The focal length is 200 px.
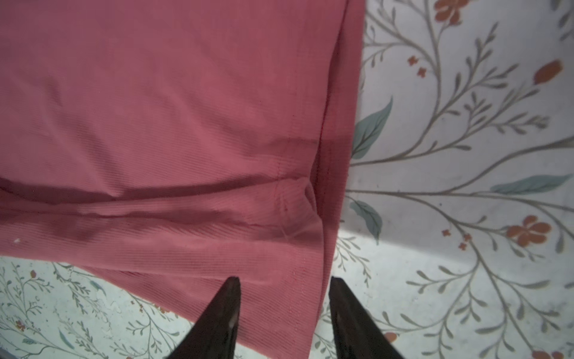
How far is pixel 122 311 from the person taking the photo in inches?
7.39

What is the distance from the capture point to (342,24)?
0.319ft

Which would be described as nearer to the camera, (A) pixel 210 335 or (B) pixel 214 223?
(A) pixel 210 335

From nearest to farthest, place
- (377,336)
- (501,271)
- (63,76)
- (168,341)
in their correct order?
(377,336)
(501,271)
(63,76)
(168,341)

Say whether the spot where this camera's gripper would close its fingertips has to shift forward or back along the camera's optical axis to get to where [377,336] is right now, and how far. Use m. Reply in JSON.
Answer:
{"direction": "back", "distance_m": 0.033}

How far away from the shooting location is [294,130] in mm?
113

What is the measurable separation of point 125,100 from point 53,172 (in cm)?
9.1

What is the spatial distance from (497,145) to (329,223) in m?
0.09

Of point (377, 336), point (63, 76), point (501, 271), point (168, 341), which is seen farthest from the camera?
point (168, 341)

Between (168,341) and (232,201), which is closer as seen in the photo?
(232,201)

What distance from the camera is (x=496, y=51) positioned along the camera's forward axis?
8.7 cm

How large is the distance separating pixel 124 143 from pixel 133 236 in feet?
0.19

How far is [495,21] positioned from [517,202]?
0.256ft

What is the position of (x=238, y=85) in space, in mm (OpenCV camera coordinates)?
(-26, -47, 113)

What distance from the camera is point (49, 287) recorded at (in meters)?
0.21

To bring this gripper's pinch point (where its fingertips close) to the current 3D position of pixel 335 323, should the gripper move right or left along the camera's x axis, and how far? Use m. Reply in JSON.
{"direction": "right", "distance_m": 0.023}

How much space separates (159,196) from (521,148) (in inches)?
7.95

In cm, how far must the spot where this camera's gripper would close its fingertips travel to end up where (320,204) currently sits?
4.7

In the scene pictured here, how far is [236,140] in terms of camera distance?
4.71 inches

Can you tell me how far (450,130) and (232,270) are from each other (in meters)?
0.14

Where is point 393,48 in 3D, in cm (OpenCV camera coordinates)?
(5.1, -5.6, 9.5)

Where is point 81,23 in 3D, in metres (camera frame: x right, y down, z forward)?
(-0.130, -0.090, 0.127)

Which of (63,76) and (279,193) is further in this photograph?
(63,76)

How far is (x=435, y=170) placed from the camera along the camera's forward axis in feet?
0.34

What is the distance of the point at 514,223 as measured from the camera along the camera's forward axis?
99mm

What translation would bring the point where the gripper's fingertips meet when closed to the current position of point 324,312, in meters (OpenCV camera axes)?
(0.027, 0.037, 0.042)

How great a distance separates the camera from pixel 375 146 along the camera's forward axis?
10.6cm
